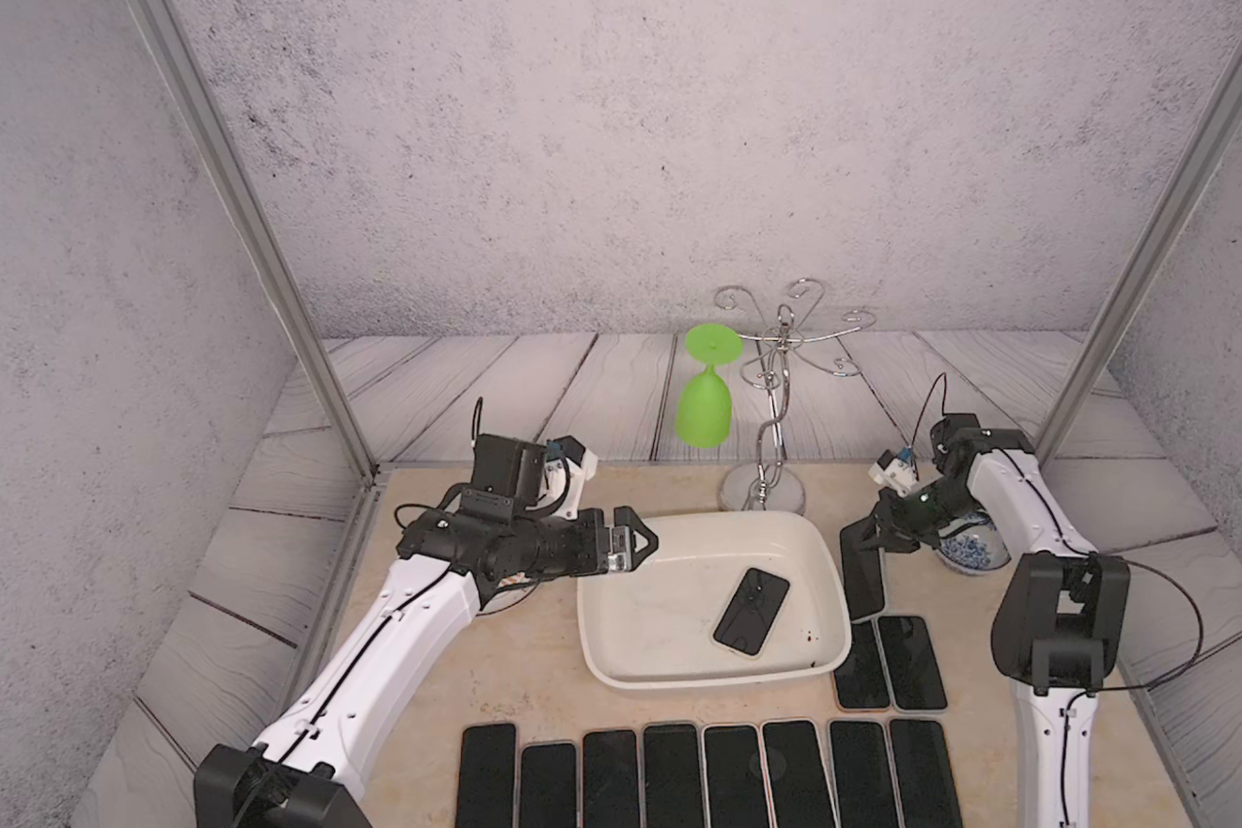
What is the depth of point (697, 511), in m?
1.182
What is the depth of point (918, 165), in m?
0.896
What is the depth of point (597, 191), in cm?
92.3
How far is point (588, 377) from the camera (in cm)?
114.1
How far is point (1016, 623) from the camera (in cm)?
65.5
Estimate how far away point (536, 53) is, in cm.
80.4
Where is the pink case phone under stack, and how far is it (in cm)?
(760, 591), 105.7 cm
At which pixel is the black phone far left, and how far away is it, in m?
(548, 783), 0.878 m
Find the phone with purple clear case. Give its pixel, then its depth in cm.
(487, 753), 90.1 cm
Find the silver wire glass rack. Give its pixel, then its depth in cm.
(792, 328), 94.1 cm
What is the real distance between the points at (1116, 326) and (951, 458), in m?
0.436
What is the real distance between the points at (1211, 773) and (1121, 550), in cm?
32.2
